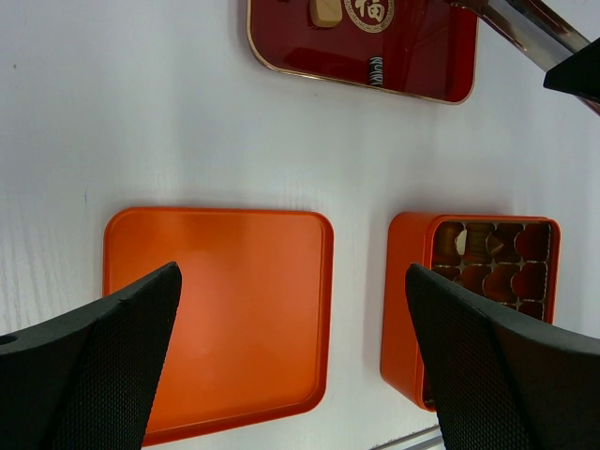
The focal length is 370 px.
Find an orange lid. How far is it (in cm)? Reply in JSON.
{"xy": [247, 360], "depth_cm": 31.9}
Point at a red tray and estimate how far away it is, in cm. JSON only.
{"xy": [424, 39], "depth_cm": 36.6}
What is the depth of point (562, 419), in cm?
6.4
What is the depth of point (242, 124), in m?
0.301
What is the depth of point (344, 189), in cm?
34.5
